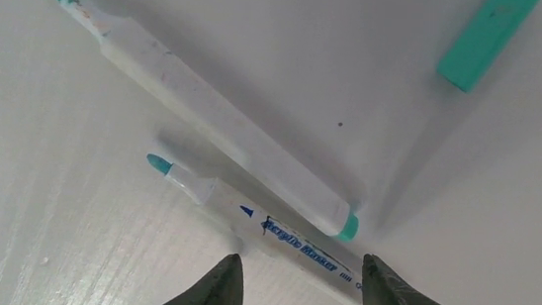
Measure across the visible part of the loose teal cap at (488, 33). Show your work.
Real size ≈ 1.2 cm
Opposite edges: (471, 20), (504, 45)
Apparent size = √((504 - 471)² + (45 - 20)²) = 41 px
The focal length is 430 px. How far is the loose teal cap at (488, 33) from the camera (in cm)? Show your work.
Distance from the camera = focal length × real size / apparent size = 430 × 1.2 / 41 = 12.6 cm
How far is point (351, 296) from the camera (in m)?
0.157
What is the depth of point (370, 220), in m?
0.151
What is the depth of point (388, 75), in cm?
12.6
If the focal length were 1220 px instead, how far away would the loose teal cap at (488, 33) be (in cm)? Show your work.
Distance from the camera = focal length × real size / apparent size = 1220 × 1.2 / 41 = 35.7 cm
